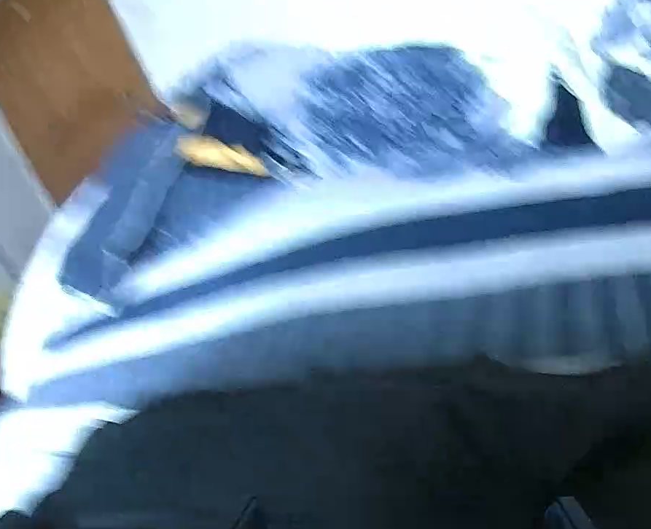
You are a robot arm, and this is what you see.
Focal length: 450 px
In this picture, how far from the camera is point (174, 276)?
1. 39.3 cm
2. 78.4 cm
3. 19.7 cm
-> 2
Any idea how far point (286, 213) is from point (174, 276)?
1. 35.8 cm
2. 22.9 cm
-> 2
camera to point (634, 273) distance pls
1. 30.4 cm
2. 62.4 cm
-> 1
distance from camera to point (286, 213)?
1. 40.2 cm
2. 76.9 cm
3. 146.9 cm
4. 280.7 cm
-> 2
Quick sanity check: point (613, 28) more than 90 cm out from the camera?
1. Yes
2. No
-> 2
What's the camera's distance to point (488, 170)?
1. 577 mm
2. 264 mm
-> 1
